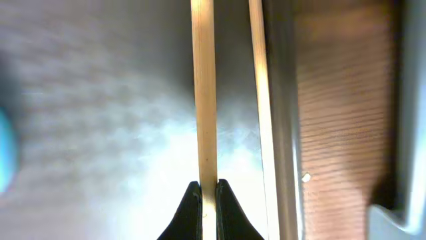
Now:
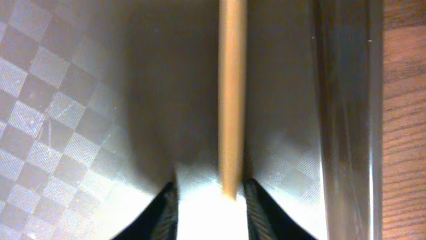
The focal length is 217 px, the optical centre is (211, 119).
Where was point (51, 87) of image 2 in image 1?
[95, 42]
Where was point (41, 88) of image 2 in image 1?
[89, 43]
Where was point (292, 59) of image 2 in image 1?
[247, 31]
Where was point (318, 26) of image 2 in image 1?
[263, 11]
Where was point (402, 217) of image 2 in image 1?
[326, 150]
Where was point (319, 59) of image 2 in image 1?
[264, 32]
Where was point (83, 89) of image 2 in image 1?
[115, 44]
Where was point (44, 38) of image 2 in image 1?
[94, 11]
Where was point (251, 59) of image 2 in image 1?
[221, 30]
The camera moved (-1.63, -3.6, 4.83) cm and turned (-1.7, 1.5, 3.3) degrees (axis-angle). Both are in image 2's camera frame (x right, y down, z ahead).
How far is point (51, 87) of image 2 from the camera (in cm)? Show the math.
Same point in image 1: (95, 42)
Lens distortion: small
With the camera's turn undone = (95, 42) rotated by (1.7, -1.5, -3.3) degrees = (82, 41)
Disparity in y = 41 - 87 = -46 px
Pixels from centre = 41 - 119 = -78 px
Depth = (focal length * move down - pixels from centre * move ahead) / disparity = (217 * (-3.6) - (-78) * 4.83) / (-46) = (-781.2 - (-376.74)) / (-46) = -404.46 / (-46) = 8.8 cm
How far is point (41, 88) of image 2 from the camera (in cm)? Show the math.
Same point in image 1: (89, 43)
Lens distortion: small
With the camera's turn undone = (89, 43) rotated by (1.7, -1.5, -3.3) degrees = (76, 42)
Disparity in y = 42 - 88 = -46 px
Pixels from centre = 42 - 119 = -77 px
Depth = (focal length * move down - pixels from centre * move ahead) / disparity = (217 * (-3.6) - (-77) * 4.83) / (-46) = (-781.2 - (-371.91)) / (-46) = -409.29 / (-46) = 8.9 cm
